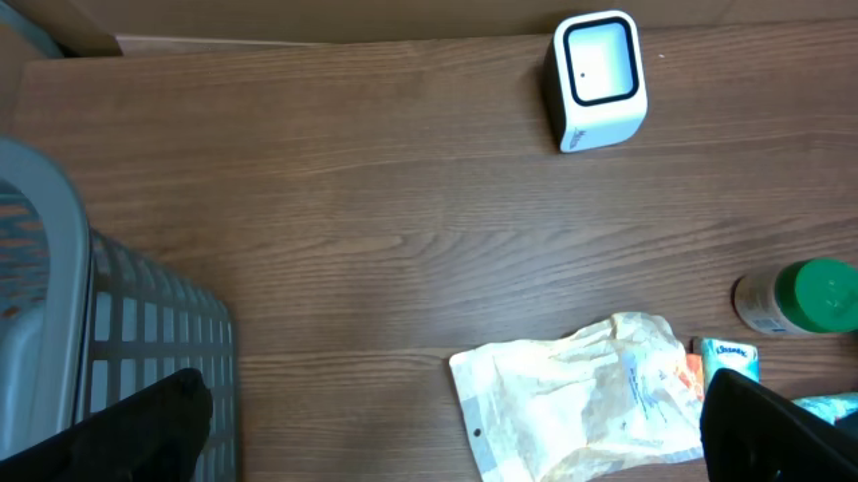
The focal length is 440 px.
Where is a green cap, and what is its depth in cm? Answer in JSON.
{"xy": [818, 281], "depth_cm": 38.3}
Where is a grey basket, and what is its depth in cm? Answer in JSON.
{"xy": [109, 322], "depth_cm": 23.5}
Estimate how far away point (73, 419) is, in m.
0.18
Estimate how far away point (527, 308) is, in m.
0.47
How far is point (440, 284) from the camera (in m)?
0.47
